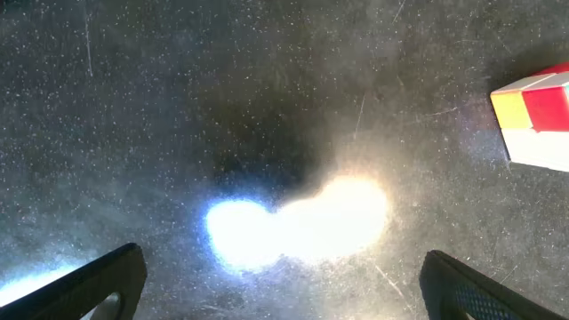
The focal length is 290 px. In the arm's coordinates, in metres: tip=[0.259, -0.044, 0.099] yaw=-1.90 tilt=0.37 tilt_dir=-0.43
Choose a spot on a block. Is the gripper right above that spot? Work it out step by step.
Block: at (536, 113)
Going straight down, the gripper lands at: (279, 190)
Offset right in the image ≈ 0.143 m
Offset up in the image ≈ 0.053 m
Image right, in the arm's axes = (cos(yaw), sin(yaw)) = (cos(-1.90), sin(-1.90)) = (-0.323, -0.946)
Image up, in the arm's axes = (-sin(yaw), cos(yaw)) = (0.946, -0.323)
Move = offset right · image right + offset up · image up = 0.143 · (-0.323, -0.946) + 0.053 · (0.946, -0.323) = (0.004, -0.152) m
Target = tip + move = (0.259, -0.044) + (0.004, -0.152) = (0.263, -0.196) m
Distance to move = √(0.004² + (-0.152)²) = 0.152 m
Lined up (within 0.02 m)? 0.152 ≥ 0.02, so no
